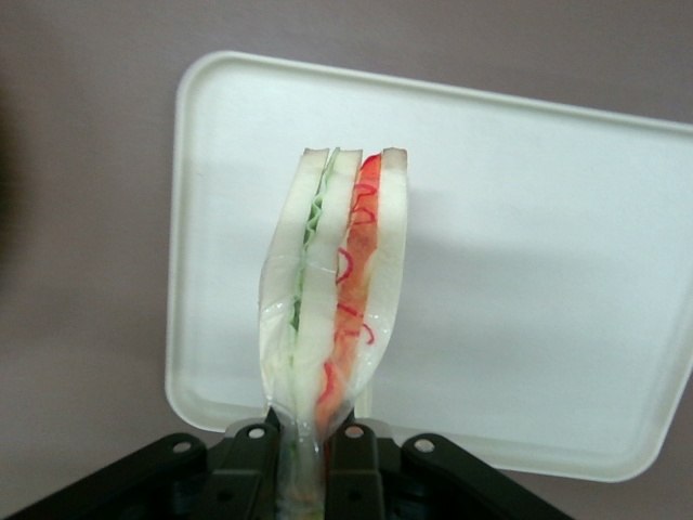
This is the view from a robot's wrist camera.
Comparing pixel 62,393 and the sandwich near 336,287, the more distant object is pixel 62,393.
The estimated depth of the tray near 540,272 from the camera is 30cm.
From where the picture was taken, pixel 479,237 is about 29cm away.
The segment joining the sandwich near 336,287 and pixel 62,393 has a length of 30cm.
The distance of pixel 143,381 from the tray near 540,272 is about 31cm.
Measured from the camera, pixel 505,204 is 29cm away.
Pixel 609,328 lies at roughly 31cm from the camera.
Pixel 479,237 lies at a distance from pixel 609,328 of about 12cm.
